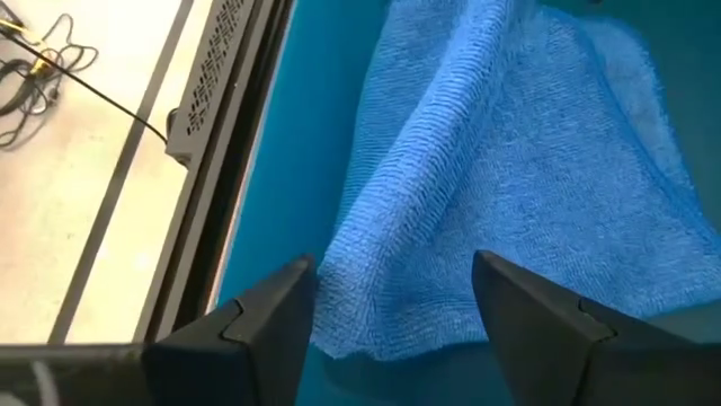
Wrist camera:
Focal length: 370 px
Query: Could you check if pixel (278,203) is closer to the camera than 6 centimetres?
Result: no
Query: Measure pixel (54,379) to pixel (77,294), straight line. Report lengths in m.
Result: They're about 1.698 metres apart.
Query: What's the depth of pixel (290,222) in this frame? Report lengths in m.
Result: Roughly 0.135 metres.
